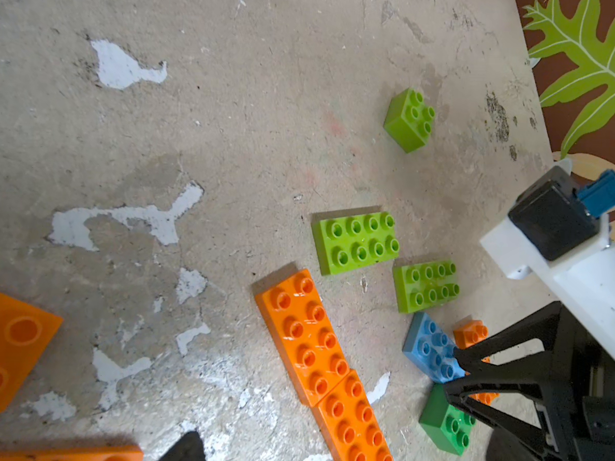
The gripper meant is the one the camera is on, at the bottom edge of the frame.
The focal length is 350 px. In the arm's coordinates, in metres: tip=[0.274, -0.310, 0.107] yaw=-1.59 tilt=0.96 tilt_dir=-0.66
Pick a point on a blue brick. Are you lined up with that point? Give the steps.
Blue brick: pixel (427, 346)
Where the gripper would land if lowered straight down: (220, 407)
Gap right in the image: about 0.146 m
Gap up in the image: about 0.026 m
Image right, in the arm's axes = (cos(yaw), sin(yaw)) = (cos(-1.59), sin(-1.59)) = (-0.019, -1.000)
Image up, in the arm's axes = (-sin(yaw), cos(yaw)) = (1.000, -0.019)
Move = gap right * image right + gap up * image up = 0.146 * (-0.019, -1.000) + 0.026 * (1.000, -0.019) = (0.023, -0.146) m
Target = tip + move = (0.274, -0.310) + (0.023, -0.146) = (0.297, -0.456) m
Length of the move = sqrt(0.023^2 + (-0.146)^2) = 0.148 m
Lined up (within 0.02 m)? 0.148 >= 0.02, so no
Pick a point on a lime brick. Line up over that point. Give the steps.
Lime brick: pixel (355, 240)
Where the gripper would land if lowered straight down: (220, 407)
Gap right in the image: about 0.076 m
Gap up in the image: about 0.088 m
Image right, in the arm's axes = (cos(yaw), sin(yaw)) = (cos(-1.59), sin(-1.59)) = (-0.019, -1.000)
Image up, in the arm's axes = (-sin(yaw), cos(yaw)) = (1.000, -0.019)
Move = gap right * image right + gap up * image up = 0.076 * (-0.019, -1.000) + 0.088 * (1.000, -0.019) = (0.087, -0.078) m
Target = tip + move = (0.274, -0.310) + (0.087, -0.078) = (0.361, -0.388) m
Length of the move = sqrt(0.087^2 + (-0.078)^2) = 0.117 m
Lined up before moving (within 0.02 m)? 0.117 >= 0.02, so no
